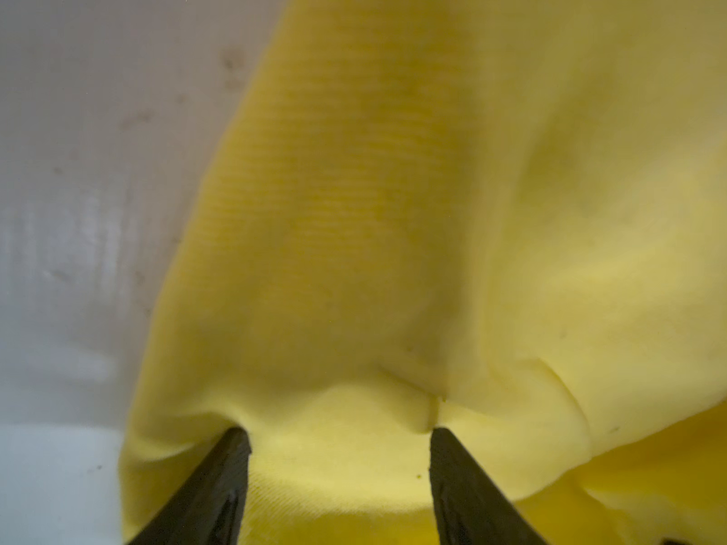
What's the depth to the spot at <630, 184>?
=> 7.5 centimeters.
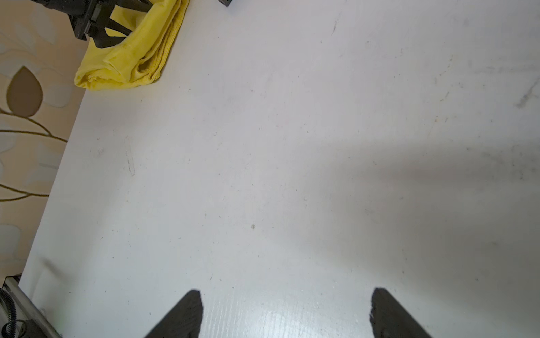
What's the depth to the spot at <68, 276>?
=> 38.7 centimeters.
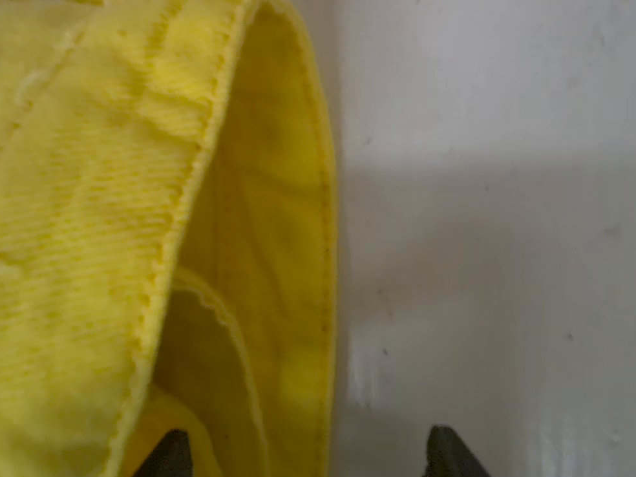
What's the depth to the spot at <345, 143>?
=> 10.7 centimeters.
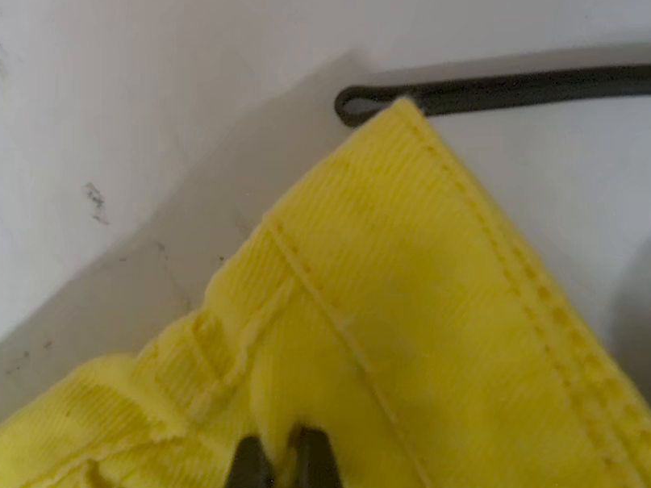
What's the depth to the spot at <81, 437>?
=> 11.7 centimeters.
